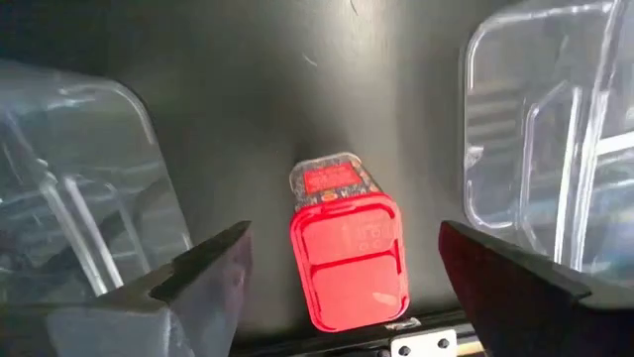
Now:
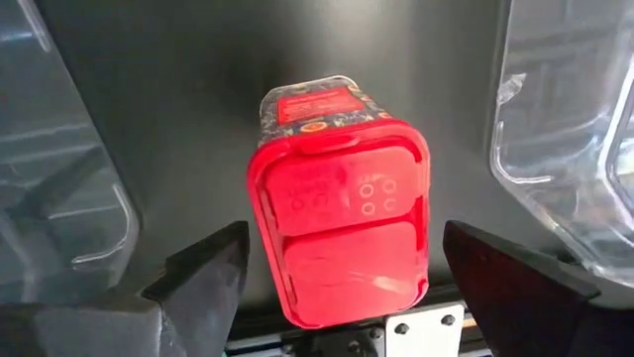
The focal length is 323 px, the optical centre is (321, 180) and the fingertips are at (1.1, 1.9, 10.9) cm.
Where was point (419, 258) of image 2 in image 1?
[400, 280]
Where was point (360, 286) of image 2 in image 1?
[362, 299]
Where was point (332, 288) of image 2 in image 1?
[344, 300]
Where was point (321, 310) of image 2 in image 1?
[337, 317]
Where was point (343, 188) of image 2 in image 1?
[348, 235]
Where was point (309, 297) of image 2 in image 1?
[329, 306]
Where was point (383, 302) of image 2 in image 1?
[379, 311]
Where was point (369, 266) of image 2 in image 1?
[367, 285]
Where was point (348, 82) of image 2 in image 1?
[352, 158]
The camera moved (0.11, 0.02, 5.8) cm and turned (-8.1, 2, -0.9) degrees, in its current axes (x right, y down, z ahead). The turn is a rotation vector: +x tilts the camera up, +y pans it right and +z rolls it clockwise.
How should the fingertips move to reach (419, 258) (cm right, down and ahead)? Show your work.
Match in image 1: (400, 280)
Lens distortion: small
With the camera's turn undone = (400, 280) rotated by (8.1, -2, 0.9) degrees = (385, 232)
Disparity in x = 385 − 419 = -34 px
Pixels from centre = 385 − 321 = 64 px
Depth = (focal length × move right − pixels from centre × move ahead) / disparity = (323 × 0.11 − 64 × 5.8) / (-34) = (35.53 − 371.2) / (-34) = -335.67 / (-34) = 9.9 cm
Right of the camera = (x − centre x) × depth / focal length = (419 − 321) × 9.9 / 323 = 3.0 cm
Down from the camera = (y − centre y) × depth / focal length = (258 − 180) × 9.9 / 323 = 2.4 cm
Offset = (right, down, depth) − fingertips = (3.0, 2.4, 9.9) − (1.1, 1.9, 10.9) = (1.9, 0.5, -1.0) cm
Between the fingers? yes
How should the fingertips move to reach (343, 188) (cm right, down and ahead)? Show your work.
Match in image 1: (348, 235)
Lens distortion: small
With the camera's turn undone = (348, 235) rotated by (8.1, -2, 0.9) degrees = (336, 189)
Disparity in x = 336 − 343 = -7 px, too small to triangulate
Depth ≈ 8.2 cm
Right of the camera = (x − centre x) × depth / focal length = (343 − 321) × 8.2 / 323 = 0.6 cm
Down from the camera = (y − centre y) × depth / focal length = (188 − 180) × 8.2 / 323 = 0.2 cm
Offset = (right, down, depth) − fingertips = (0.6, 0.2, 8.2) − (1.1, 1.9, 10.9) = (-0.5, -1.7, -2.7) cm
Between the fingers? no
